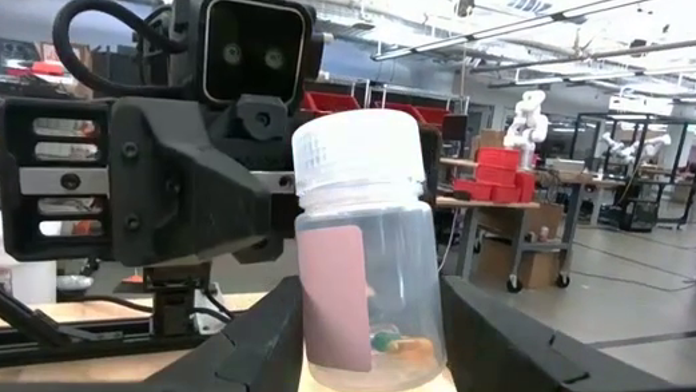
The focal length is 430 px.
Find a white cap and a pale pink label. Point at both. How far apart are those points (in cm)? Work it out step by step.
White cap: pixel (357, 150), depth ≈ 9.6 cm
Pale pink label: pixel (335, 297), depth ≈ 9.6 cm
Offset across the image ≈ 3.3 cm
Depth offset = 9.6 − 9.6 = 0.0 cm
Total distance = √(offset across the image² + depth offset²) = √(3.3² + 0.0²) = 3.3 cm
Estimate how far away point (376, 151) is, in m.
0.096
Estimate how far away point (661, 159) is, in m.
5.364
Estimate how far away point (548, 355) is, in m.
0.065
